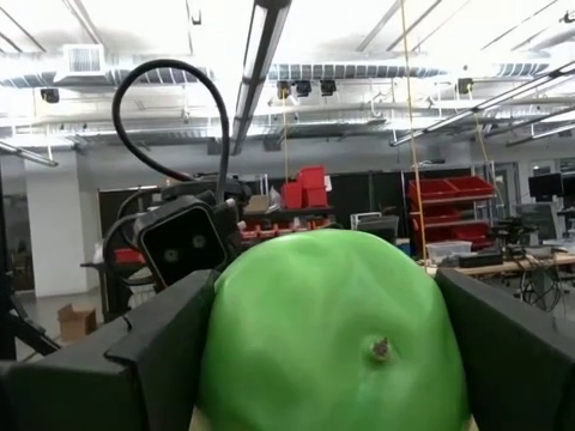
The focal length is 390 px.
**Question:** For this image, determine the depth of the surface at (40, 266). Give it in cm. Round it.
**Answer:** 487

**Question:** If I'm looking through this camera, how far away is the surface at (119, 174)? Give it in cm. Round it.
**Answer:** 513

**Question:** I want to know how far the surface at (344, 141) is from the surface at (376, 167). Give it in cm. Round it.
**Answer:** 56

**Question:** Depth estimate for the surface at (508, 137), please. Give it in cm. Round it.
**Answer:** 536

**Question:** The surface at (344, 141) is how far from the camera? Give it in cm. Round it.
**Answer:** 531

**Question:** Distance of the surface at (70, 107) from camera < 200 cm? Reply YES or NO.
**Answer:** NO

